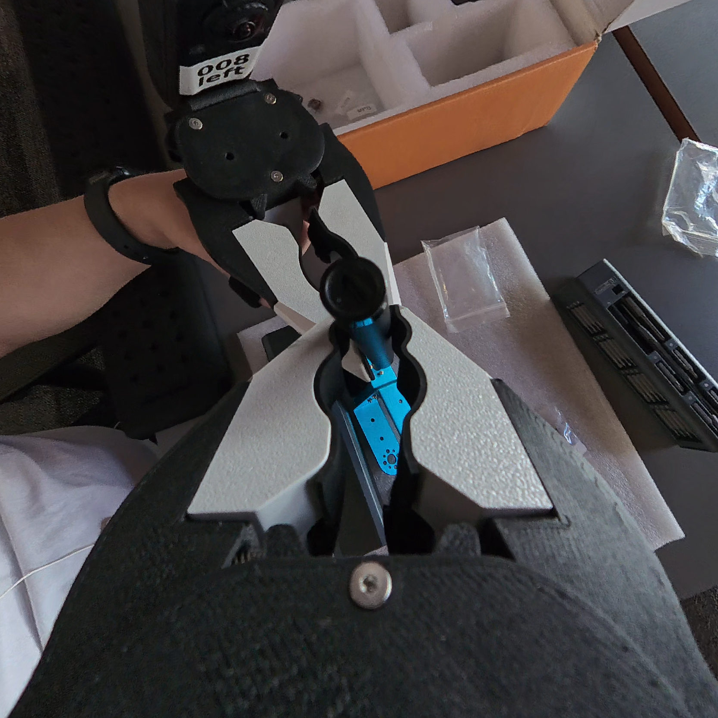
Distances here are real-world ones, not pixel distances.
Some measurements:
The distance separating point (54, 423) and point (563, 109) is roughly 140.1cm.
The distance separating point (49, 424) and point (302, 491) is roughly 135.7cm.
The distance separating point (132, 329) and point (235, 39) is roughly 26.2cm.
